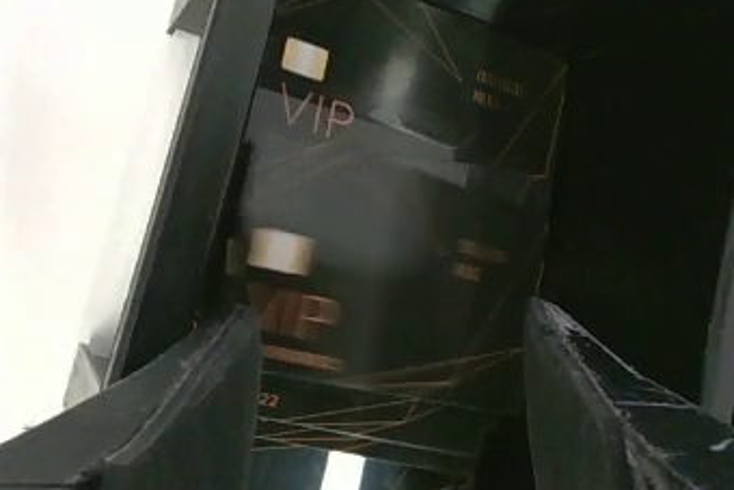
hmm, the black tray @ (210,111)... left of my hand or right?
left

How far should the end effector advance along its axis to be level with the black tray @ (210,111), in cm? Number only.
2.0

